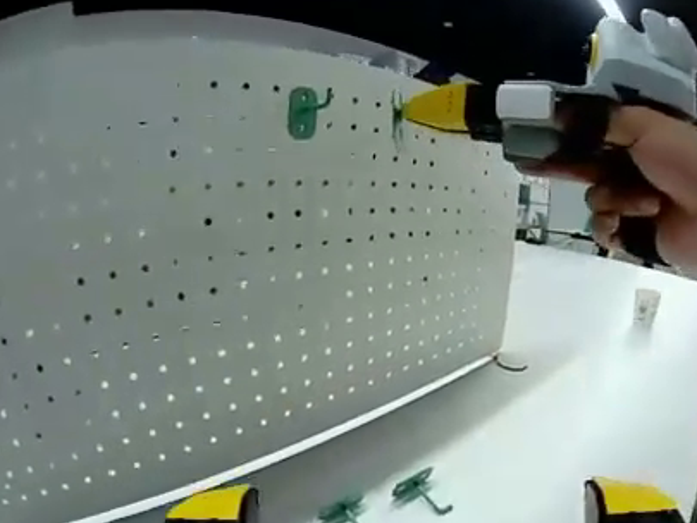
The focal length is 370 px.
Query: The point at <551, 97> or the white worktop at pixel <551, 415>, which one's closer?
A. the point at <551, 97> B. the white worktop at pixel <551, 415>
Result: A. the point at <551, 97>
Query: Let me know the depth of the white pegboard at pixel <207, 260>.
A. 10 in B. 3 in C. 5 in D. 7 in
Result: A. 10 in
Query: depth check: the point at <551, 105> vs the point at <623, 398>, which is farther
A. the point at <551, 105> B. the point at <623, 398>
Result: B. the point at <623, 398>
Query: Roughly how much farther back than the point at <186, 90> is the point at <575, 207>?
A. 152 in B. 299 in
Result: A. 152 in
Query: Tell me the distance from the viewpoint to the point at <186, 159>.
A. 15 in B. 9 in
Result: B. 9 in
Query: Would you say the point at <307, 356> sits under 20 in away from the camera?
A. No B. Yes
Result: B. Yes
